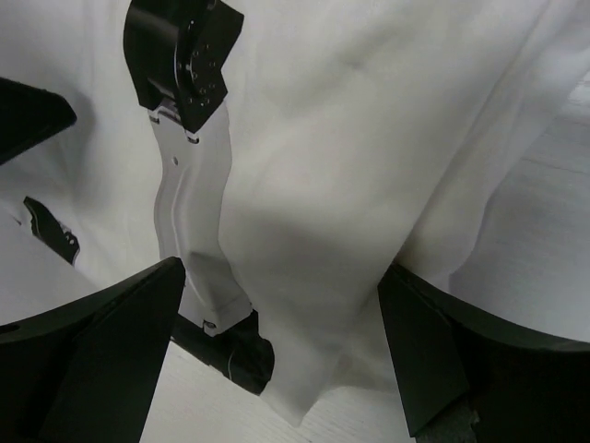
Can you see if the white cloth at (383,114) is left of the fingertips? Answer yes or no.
no

